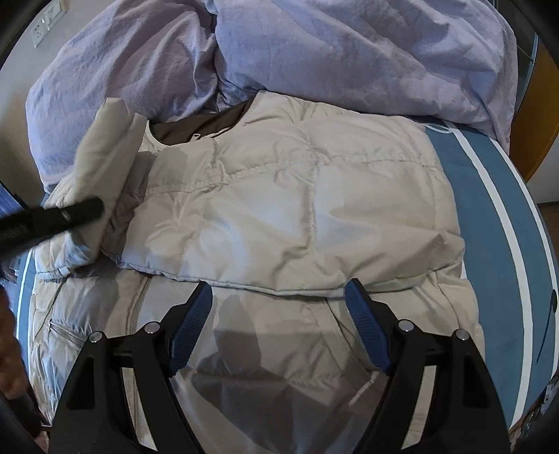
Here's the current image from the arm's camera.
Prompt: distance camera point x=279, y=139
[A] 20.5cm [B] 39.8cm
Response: [A] 20.5cm

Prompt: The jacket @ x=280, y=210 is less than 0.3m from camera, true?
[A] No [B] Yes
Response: [B] Yes

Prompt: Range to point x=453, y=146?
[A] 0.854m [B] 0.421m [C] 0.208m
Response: [C] 0.208m

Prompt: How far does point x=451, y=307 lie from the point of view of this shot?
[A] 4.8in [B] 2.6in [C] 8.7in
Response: [A] 4.8in

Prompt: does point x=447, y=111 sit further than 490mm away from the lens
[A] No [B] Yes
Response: [A] No

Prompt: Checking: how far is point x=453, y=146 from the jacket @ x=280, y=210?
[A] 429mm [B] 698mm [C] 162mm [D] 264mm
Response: [D] 264mm

